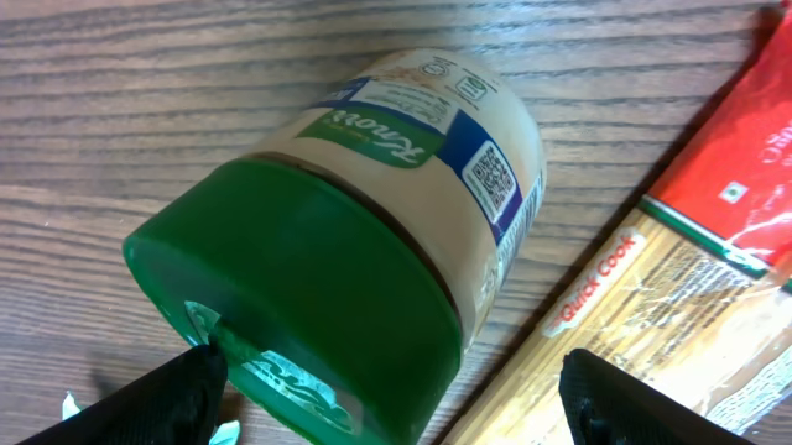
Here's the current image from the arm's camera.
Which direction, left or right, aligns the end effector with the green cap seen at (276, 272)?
Hmm, left.
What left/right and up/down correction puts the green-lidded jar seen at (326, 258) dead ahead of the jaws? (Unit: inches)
The offset is 0.4 in left and 1.4 in up.
